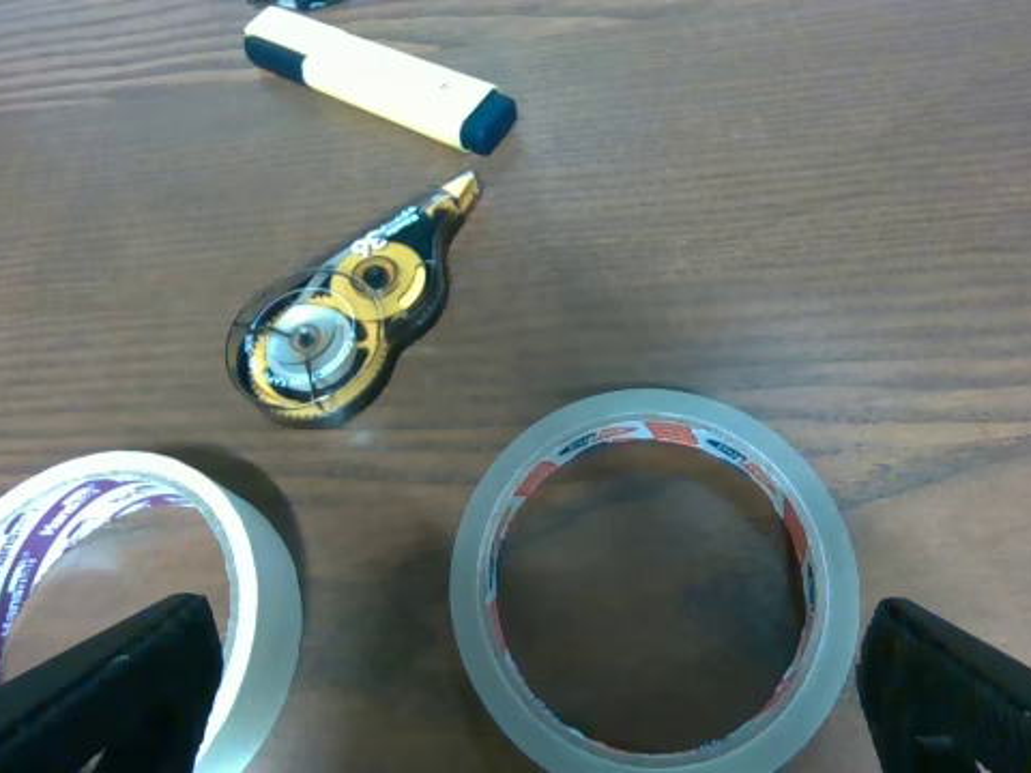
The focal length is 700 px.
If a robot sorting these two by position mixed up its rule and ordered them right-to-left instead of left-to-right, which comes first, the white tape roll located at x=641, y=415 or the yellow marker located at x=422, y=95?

the white tape roll

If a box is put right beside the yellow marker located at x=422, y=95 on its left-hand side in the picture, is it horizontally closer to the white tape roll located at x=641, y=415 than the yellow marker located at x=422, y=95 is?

no

